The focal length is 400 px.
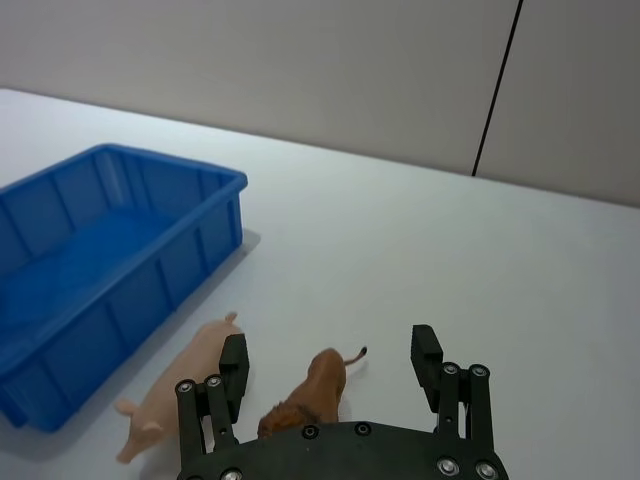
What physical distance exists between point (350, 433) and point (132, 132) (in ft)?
2.036

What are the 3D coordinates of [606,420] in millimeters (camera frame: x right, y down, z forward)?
(183, 114, 247)

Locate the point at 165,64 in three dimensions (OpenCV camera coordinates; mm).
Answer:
(-236, -274, 608)

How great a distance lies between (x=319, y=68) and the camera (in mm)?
525

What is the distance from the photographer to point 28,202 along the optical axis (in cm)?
34.1

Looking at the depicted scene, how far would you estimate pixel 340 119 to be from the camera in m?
0.554

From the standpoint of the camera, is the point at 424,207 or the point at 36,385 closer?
the point at 36,385

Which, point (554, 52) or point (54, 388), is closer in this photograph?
point (54, 388)

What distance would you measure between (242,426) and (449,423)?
6.09 inches

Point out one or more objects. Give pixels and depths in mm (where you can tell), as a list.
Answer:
- pink pig (172,394)
- reddish-brown doll (312,388)
- box (228,182): 362 mm

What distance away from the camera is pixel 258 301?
0.328 m

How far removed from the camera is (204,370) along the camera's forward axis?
0.223m

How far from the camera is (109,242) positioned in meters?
0.382

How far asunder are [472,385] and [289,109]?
0.505 metres

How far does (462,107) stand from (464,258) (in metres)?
0.214

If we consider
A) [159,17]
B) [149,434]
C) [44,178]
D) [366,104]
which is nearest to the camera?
[149,434]

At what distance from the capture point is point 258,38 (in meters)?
0.533

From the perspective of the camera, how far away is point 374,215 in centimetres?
43.7
